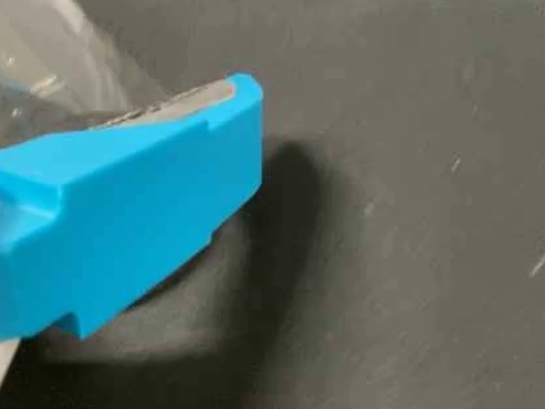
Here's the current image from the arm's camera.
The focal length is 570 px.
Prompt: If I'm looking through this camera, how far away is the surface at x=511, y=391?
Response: 13.4 cm.

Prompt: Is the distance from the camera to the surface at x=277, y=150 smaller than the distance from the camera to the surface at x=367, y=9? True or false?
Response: True.

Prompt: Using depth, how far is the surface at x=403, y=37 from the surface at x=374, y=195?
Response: 7.6 cm.

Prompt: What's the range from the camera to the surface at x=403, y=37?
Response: 21.9 cm.

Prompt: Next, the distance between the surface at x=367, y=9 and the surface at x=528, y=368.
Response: 15.4 cm.

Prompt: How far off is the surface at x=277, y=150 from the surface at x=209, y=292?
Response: 5.7 cm.

